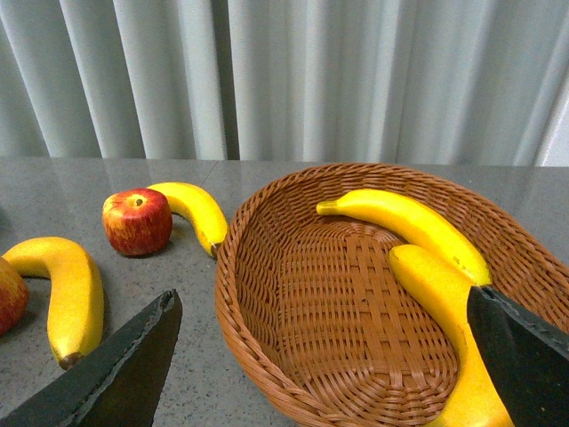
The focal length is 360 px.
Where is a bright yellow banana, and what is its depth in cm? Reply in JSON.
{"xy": [404, 215], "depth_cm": 37.2}
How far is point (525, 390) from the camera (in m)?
0.079
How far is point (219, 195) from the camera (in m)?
0.514
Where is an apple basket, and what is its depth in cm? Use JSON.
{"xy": [340, 349], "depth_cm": 26.6}
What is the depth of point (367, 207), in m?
0.395
